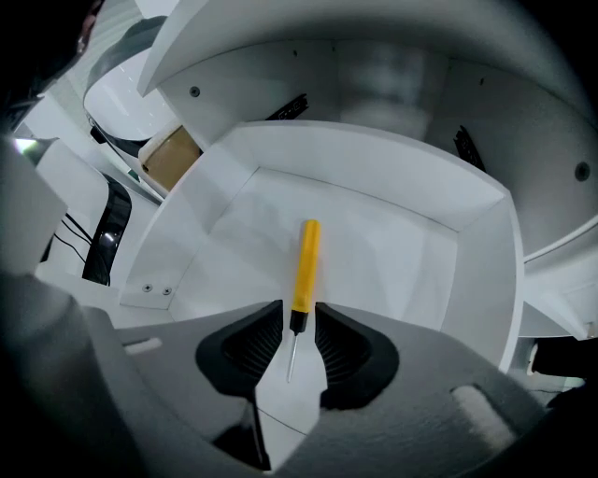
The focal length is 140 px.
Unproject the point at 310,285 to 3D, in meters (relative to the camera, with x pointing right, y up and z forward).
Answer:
(0.011, -0.047, 0.128)

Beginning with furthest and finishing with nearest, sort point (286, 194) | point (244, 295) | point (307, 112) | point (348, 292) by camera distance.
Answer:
point (307, 112)
point (286, 194)
point (244, 295)
point (348, 292)

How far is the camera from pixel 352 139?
10.5cm

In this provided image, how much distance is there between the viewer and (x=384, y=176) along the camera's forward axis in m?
0.12

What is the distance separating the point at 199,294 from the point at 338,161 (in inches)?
9.31

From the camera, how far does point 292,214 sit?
16.7 cm

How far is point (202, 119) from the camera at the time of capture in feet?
0.41

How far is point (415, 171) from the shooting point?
0.312 feet

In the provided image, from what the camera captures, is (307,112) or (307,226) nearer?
(307,226)

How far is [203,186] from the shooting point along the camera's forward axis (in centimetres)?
15.7

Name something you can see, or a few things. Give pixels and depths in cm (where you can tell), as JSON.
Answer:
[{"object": "screwdriver", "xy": [306, 265], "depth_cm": 13.3}, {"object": "drawer", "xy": [471, 279]}]

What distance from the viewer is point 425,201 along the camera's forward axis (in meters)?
0.11

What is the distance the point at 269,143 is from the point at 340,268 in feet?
0.55

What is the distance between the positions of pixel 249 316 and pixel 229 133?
0.677 feet

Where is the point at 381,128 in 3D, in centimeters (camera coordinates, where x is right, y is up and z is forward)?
(15.4, 19.9, 20.3)

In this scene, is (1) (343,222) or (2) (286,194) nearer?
(1) (343,222)

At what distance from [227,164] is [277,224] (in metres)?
0.11

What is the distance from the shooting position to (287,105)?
21.2 cm
